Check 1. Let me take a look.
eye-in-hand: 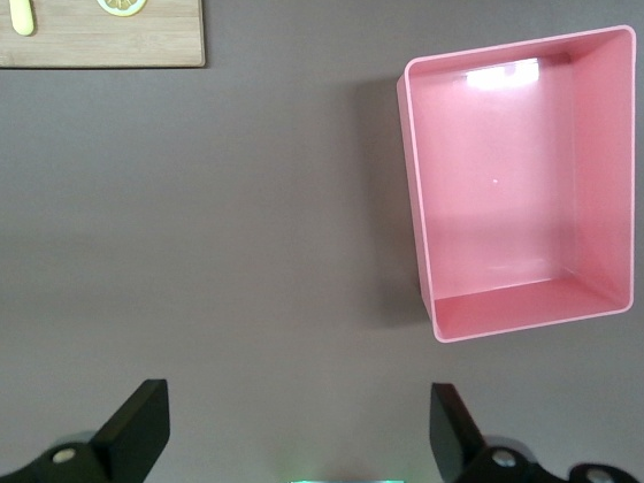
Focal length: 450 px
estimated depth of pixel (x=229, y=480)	68.7 cm
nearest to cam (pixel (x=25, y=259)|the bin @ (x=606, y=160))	the bin @ (x=606, y=160)
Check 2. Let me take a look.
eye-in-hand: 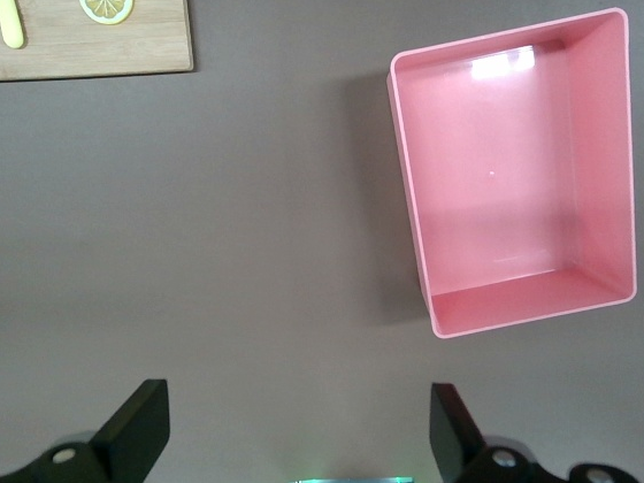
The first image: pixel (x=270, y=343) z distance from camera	62.8 cm
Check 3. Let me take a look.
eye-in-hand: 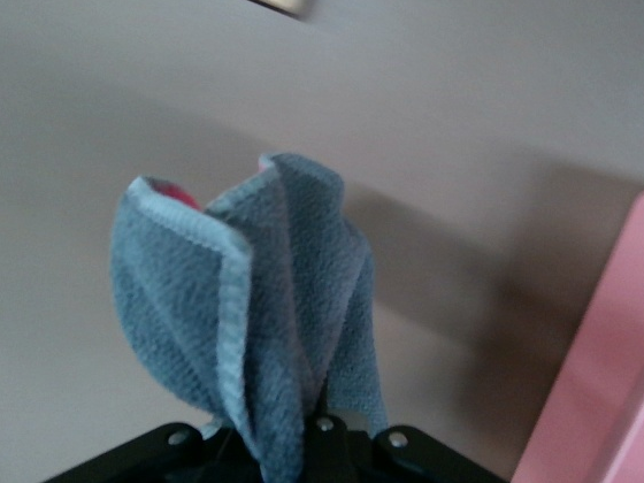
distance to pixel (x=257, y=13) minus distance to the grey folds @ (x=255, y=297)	14.6 cm
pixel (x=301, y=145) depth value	29.2 cm
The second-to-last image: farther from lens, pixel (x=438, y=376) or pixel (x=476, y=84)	pixel (x=438, y=376)
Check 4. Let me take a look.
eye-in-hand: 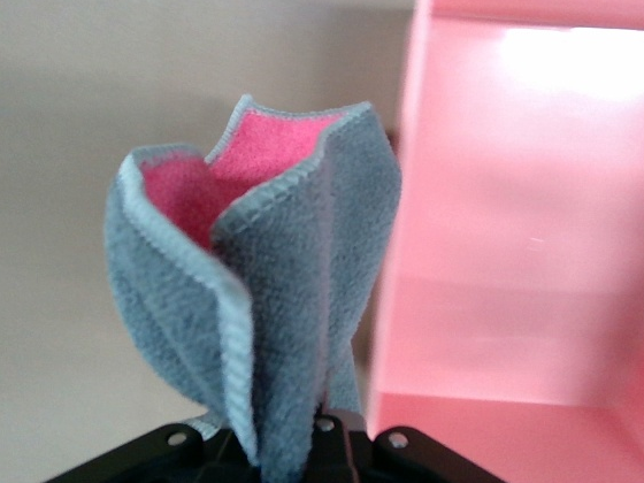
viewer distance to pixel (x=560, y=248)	32.6 cm
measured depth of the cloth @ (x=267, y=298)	10.2 cm
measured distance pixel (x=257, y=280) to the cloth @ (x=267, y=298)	0.5 cm
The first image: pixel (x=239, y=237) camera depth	58.7 cm
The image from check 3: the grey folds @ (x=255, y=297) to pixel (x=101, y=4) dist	27.3 cm
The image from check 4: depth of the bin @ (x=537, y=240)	32.4 cm
